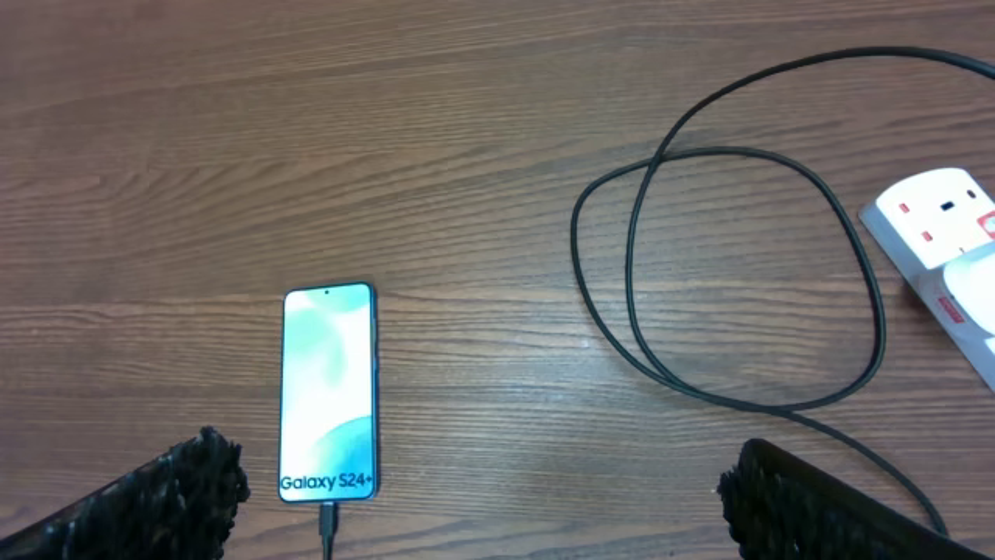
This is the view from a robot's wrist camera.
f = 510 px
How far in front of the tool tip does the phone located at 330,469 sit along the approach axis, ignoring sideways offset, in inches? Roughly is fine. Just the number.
8

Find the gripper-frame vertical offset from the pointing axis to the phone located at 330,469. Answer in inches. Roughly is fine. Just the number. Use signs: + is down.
8

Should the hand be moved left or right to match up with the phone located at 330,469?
left

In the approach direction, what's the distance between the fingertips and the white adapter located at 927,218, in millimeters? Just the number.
241

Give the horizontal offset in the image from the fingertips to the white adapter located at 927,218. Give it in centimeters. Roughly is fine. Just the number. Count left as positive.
-28

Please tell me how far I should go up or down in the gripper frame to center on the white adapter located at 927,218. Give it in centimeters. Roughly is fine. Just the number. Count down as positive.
3

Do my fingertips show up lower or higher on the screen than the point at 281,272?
lower

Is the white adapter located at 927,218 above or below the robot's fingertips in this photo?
above

